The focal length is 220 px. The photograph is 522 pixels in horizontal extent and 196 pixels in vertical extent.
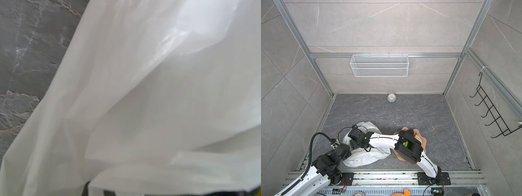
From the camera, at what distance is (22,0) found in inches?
4.80

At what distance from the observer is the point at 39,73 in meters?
0.126

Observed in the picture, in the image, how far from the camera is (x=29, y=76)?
0.124 meters

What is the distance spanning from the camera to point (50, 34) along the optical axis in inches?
5.09

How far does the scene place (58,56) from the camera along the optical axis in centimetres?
13.1

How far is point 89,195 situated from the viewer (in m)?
0.080

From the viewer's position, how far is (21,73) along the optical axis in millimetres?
122

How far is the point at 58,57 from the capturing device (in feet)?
0.430

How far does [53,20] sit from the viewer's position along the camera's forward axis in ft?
0.426
